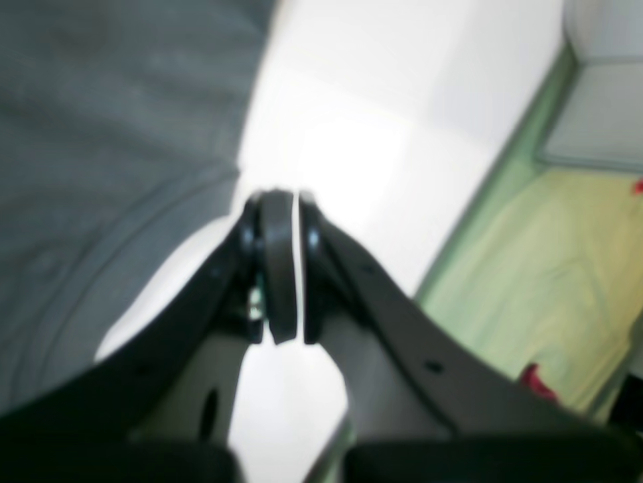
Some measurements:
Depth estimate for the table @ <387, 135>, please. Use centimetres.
24.1 centimetres
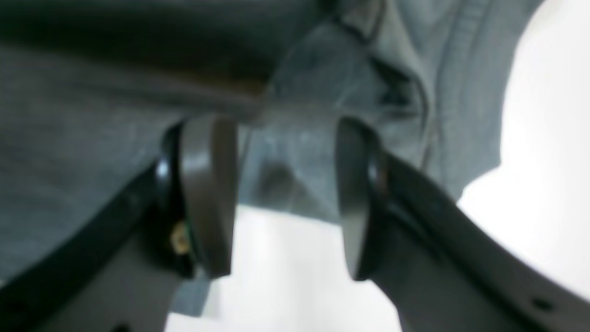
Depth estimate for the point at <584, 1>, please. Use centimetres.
15.2 centimetres
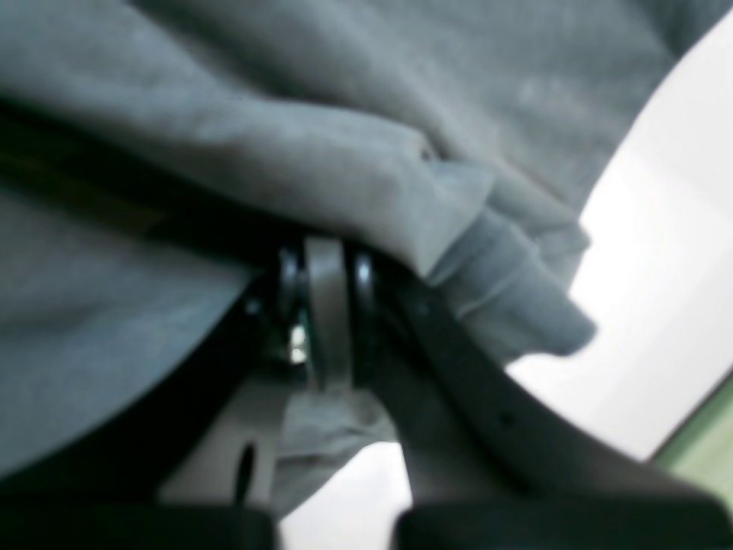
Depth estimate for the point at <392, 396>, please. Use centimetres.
8.9 centimetres
